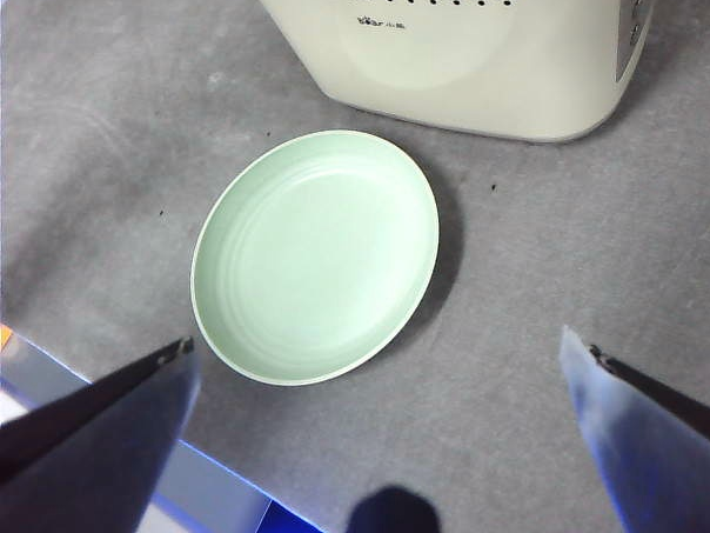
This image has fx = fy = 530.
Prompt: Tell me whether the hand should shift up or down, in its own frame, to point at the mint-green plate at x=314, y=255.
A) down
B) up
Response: A

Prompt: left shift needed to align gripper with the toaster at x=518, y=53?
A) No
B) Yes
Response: A

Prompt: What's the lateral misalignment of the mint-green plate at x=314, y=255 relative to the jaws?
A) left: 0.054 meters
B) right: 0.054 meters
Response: A

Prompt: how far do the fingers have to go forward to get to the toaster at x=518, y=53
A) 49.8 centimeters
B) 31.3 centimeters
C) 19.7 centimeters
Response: C

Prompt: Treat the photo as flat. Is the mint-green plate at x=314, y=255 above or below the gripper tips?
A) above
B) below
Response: A

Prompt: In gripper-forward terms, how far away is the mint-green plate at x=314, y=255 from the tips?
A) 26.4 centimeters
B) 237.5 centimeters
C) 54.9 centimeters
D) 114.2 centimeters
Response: A

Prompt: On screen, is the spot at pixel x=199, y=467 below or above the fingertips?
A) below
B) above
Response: A

